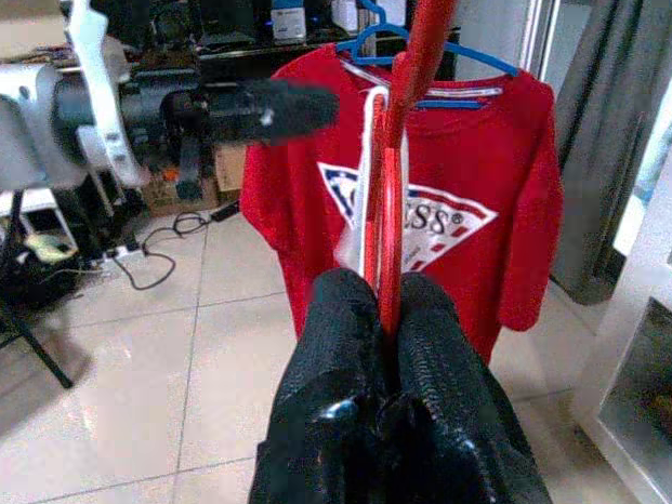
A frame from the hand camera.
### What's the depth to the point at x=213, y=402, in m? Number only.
1.056

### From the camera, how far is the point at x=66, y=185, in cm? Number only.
22.3

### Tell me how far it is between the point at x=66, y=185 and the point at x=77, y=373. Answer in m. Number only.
1.144

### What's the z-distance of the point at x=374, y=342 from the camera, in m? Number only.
0.070

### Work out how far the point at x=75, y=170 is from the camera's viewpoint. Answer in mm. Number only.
219

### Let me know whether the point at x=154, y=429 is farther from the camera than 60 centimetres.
yes

